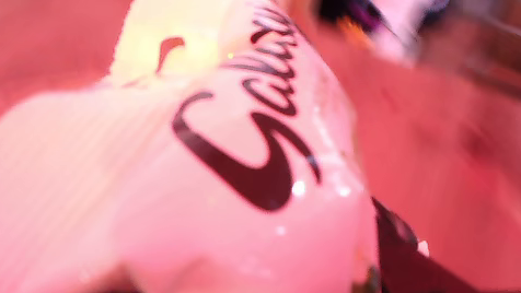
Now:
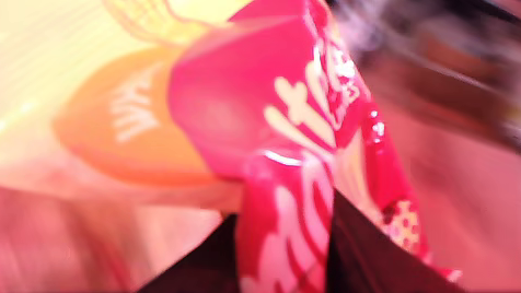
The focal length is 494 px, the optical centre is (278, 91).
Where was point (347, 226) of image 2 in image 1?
on the gripper
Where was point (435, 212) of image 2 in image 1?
[490, 187]
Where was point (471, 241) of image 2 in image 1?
out of view
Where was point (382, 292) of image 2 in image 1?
on the gripper
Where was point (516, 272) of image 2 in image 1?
out of view
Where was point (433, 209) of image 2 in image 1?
[489, 183]
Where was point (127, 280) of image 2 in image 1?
hidden
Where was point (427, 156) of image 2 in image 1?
[489, 126]
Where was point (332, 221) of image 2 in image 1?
on the gripper
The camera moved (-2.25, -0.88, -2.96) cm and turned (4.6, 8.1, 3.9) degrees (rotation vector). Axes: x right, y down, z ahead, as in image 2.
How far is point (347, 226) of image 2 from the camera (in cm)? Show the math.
In image 1: it moves with the camera, so can't triangulate
Estimated depth: about 10.3 cm
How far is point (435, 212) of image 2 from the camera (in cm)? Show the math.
In image 1: (490, 187)
Lens distortion: small
Corrected for the turn = (490, 187) rotated by (-4.6, -8.1, -3.9) degrees = (421, 211)
Disparity in x = 421 - 435 = -14 px
Pixels from centre = 421 - 278 = 143 px
Depth = (focal length * move right - pixels from centre * move ahead) / disparity = (494 * (-2.25) - 143 * (-2.96)) / (-14) = (-1111.5 - (-423.28)) / (-14) = -688.22 / (-14) = 49.2 cm
